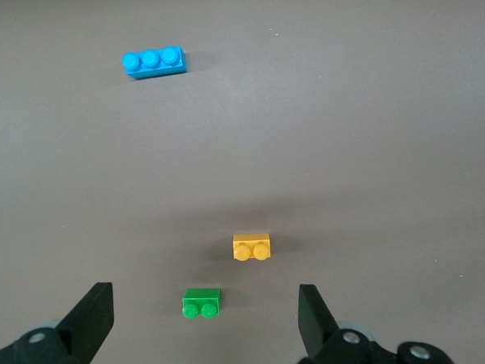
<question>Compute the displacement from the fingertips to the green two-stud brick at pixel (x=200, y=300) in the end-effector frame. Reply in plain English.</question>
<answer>I'd say 4 cm to the left, 19 cm down and 36 cm forward.</answer>
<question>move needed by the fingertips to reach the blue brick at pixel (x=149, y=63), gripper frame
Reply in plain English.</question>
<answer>Looks like 11 cm to the left, 20 cm up and 35 cm forward.</answer>
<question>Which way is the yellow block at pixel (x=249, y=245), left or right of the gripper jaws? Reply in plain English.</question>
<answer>My answer: right.</answer>
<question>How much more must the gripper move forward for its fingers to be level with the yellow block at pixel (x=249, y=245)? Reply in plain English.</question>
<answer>Estimated 37 cm.</answer>
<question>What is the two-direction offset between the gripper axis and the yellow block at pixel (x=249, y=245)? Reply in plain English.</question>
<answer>The alignment correction needed for the yellow block at pixel (x=249, y=245) in the gripper's frame is 5 cm to the right and 10 cm down.</answer>
